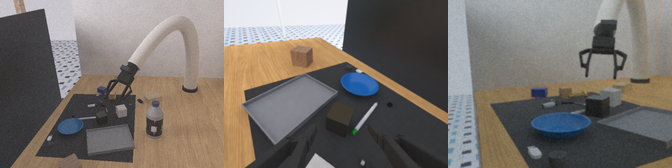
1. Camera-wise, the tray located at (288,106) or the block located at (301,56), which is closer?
The tray.
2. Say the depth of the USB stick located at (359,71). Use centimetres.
43.6 centimetres.
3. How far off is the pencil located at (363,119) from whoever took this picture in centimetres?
26.1 centimetres.
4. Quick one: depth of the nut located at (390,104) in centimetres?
31.7 centimetres.
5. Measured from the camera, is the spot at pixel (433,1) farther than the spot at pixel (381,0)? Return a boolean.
False
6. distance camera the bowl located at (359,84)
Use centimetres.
37.6 centimetres.
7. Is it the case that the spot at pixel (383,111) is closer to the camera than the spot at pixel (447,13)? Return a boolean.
True
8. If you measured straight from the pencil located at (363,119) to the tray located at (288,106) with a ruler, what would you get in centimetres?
18.8 centimetres.
